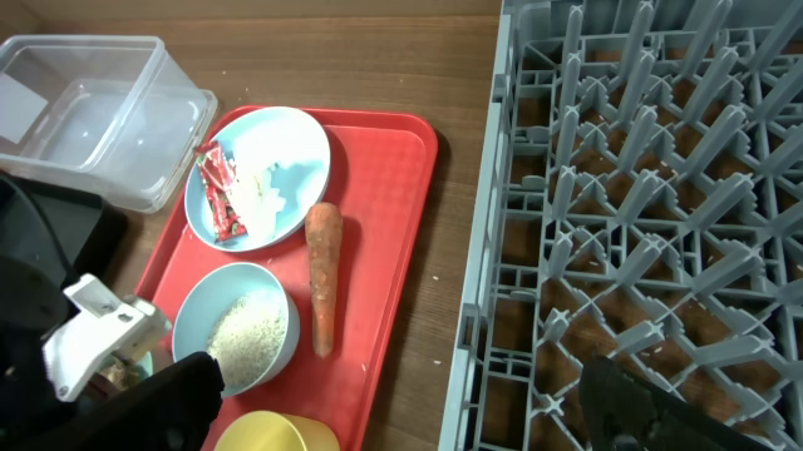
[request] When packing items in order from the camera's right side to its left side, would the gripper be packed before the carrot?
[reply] yes
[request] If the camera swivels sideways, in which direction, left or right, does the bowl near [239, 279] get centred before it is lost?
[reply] left
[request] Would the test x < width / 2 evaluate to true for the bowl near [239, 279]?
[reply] yes
